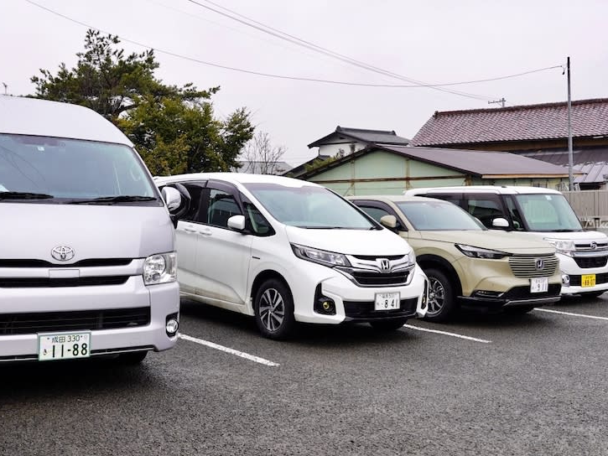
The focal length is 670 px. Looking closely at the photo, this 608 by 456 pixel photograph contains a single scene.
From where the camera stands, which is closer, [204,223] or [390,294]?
[390,294]

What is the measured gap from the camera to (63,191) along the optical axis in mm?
4753

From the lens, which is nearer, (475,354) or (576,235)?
(475,354)

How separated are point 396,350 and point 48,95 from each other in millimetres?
29647

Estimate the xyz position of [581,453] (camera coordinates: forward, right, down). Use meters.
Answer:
(3.89, 1.59, 1.30)

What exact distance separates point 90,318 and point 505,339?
4.73 meters

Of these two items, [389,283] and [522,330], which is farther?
[522,330]

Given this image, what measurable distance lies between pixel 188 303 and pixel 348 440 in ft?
18.0

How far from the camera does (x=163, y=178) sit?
9147 millimetres

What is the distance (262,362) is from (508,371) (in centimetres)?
212

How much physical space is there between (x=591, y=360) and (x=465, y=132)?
2685cm

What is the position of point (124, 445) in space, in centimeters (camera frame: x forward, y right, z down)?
(378, -101, 123)

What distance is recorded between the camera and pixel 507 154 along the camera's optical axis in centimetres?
2503

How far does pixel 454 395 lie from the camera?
5034mm

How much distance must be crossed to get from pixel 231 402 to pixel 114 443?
1019 millimetres

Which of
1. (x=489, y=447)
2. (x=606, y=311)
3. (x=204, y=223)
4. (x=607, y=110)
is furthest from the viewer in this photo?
(x=607, y=110)

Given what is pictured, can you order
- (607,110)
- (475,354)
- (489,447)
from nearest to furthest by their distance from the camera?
(489,447)
(475,354)
(607,110)

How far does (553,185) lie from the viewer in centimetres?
2119

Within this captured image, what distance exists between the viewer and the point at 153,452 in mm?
3690

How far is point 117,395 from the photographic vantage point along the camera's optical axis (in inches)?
187

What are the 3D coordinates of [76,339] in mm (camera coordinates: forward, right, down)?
(4212, -1435, 702)

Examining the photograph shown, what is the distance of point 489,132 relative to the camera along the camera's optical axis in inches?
1238

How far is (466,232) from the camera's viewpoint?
28.1 ft
